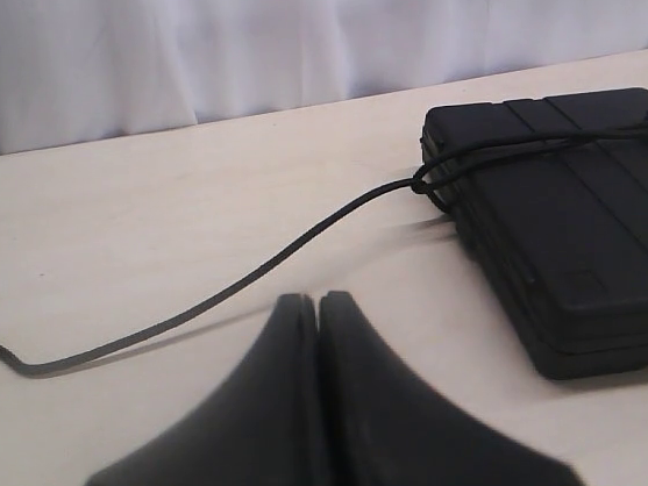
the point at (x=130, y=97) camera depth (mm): 628
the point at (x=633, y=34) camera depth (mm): 787
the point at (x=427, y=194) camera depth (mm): 481
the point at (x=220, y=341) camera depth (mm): 382
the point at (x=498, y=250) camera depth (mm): 384
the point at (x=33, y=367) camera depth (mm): 369
